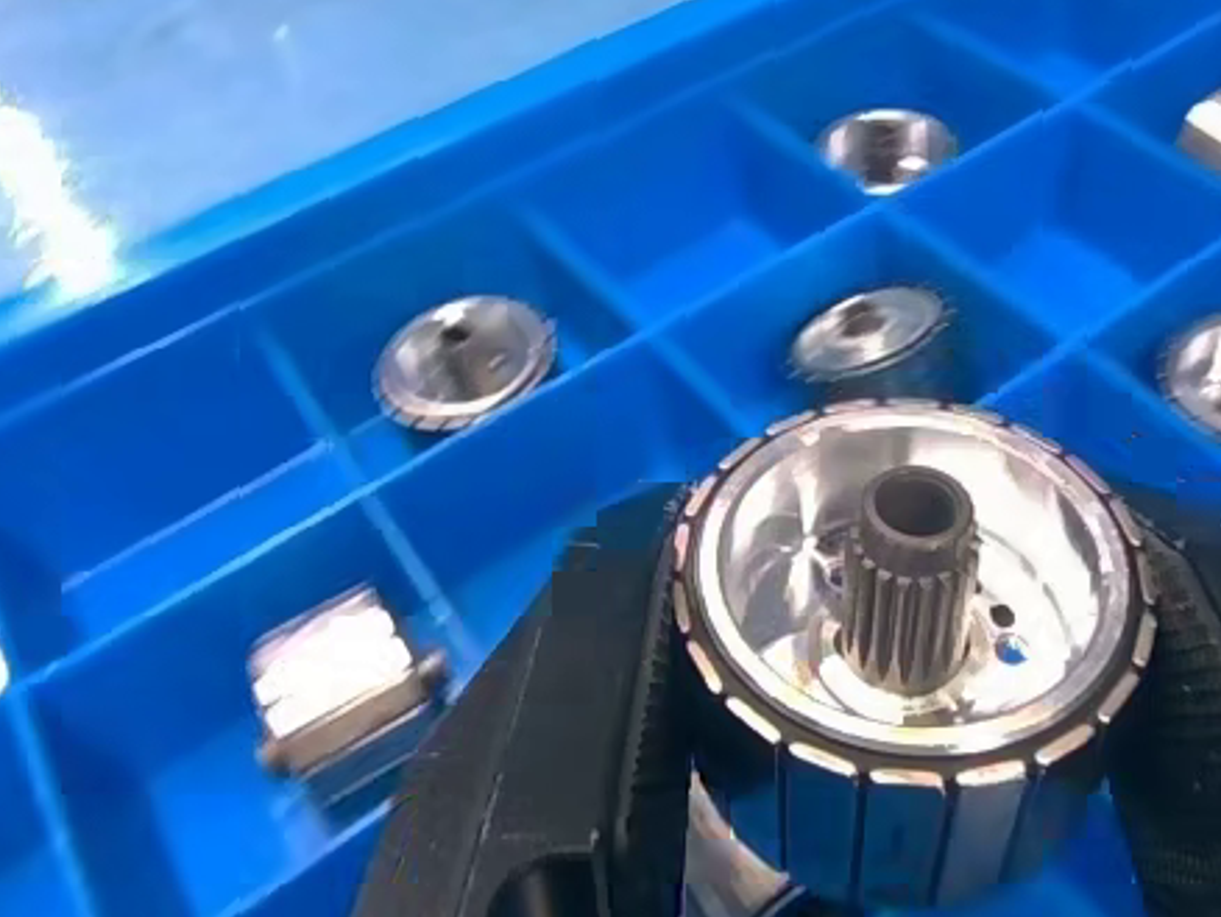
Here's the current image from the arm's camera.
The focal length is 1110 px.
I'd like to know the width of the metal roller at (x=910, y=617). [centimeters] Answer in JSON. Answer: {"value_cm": 3.2}
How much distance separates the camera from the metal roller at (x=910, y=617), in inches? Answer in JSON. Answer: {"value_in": 2.9}
